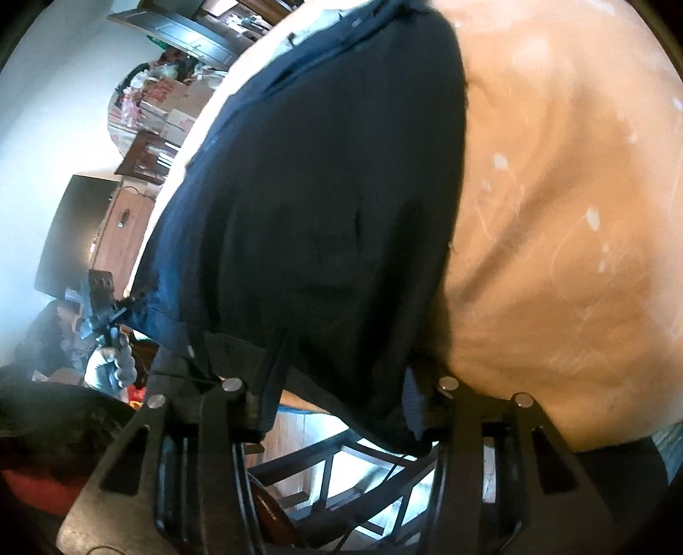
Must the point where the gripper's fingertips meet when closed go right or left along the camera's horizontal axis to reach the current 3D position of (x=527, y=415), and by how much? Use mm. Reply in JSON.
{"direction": "right", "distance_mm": 58}

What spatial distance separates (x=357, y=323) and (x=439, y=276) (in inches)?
1.50

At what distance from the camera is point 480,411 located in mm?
65

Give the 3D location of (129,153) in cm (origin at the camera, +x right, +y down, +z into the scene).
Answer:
(-160.2, -92.2, 138.5)

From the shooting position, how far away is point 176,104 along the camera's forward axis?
139.0 cm

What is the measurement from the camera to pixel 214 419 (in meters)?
0.06

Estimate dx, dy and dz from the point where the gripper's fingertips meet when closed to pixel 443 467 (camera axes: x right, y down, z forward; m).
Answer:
(0.026, 0.013, -0.080)

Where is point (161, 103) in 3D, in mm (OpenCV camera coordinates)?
(-1309, -1258, 1307)

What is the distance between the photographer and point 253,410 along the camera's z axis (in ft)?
0.23

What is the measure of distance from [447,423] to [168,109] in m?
2.19

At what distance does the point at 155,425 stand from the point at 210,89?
241.7 centimetres

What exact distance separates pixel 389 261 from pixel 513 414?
0.243ft

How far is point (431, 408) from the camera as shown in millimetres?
72

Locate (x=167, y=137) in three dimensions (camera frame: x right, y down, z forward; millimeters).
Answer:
(-1298, -1039, 1499)

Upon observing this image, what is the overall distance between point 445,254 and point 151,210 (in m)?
1.71

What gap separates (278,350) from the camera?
102 millimetres

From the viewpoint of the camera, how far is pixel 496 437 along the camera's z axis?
0.205ft

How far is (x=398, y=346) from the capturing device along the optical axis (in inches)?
3.94

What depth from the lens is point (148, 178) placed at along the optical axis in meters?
1.51

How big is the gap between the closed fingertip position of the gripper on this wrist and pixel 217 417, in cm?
7.6

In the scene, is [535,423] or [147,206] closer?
[535,423]

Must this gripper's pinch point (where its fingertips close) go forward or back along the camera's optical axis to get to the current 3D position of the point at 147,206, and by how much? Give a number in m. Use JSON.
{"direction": "forward", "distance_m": 1.130}

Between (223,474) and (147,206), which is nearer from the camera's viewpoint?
(223,474)

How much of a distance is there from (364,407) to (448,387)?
43 millimetres
